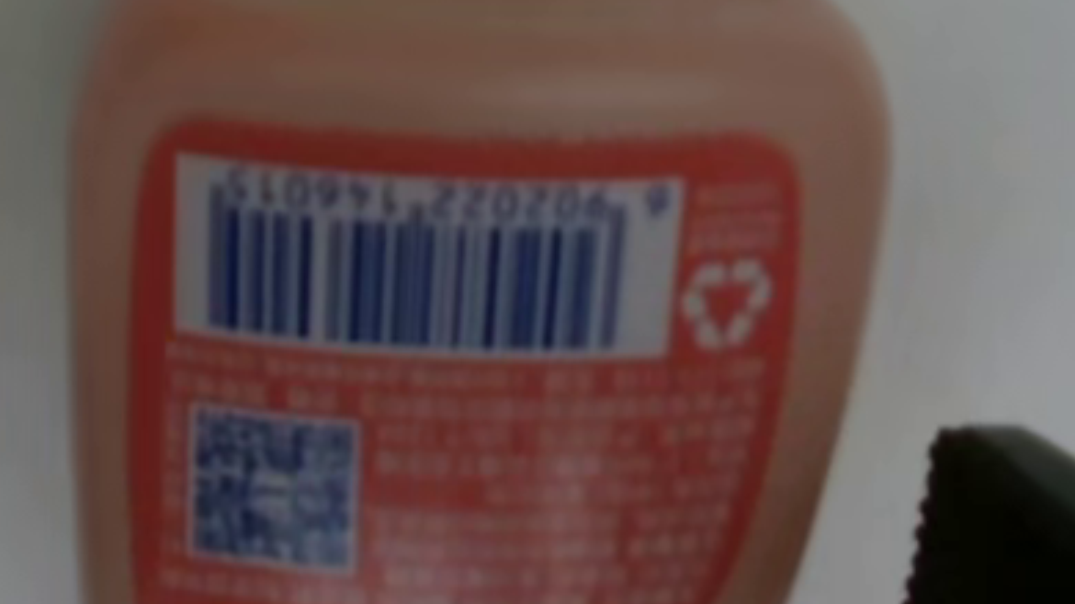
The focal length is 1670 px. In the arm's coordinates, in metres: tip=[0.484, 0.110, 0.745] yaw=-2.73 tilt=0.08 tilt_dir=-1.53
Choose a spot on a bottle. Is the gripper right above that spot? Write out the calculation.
Bottle: pixel (478, 326)
Going straight down, the gripper lands at: (358, 495)
Offset right in the picture: about 0.006 m
Offset up in the picture: about 0.023 m
Picture right, in the arm's axes = (cos(yaw), sin(yaw)) = (cos(-2.73), sin(-2.73)) = (-0.916, -0.400)
Picture up, in the arm's axes = (-sin(yaw), cos(yaw)) = (0.400, -0.916)
Move = offset right * picture right + offset up * picture up = 0.006 * (-0.916, -0.400) + 0.023 * (0.400, -0.916) = (0.004, -0.023) m
Target = tip + move = (0.484, 0.110) + (0.004, -0.023) = (0.488, 0.087) m
Length of the move = sqrt(0.004^2 + (-0.023)^2) = 0.023 m
Lined up (within 0.02 m)? 0.023 >= 0.02, so no
